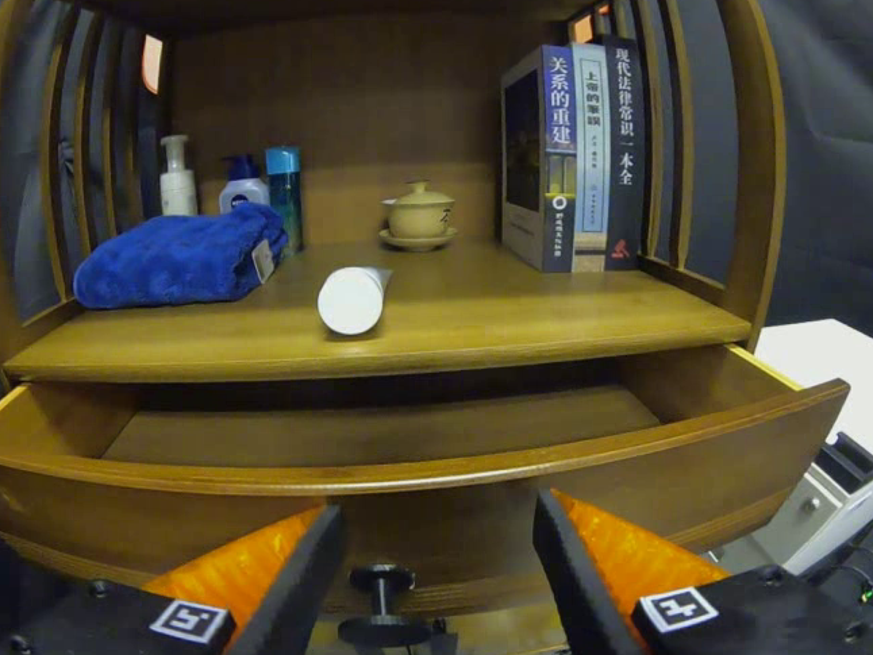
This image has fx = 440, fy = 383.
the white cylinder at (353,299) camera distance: 0.251 m
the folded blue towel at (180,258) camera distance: 0.315 m
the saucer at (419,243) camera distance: 0.494 m
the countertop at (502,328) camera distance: 0.273 m
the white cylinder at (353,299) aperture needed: 0.039 m
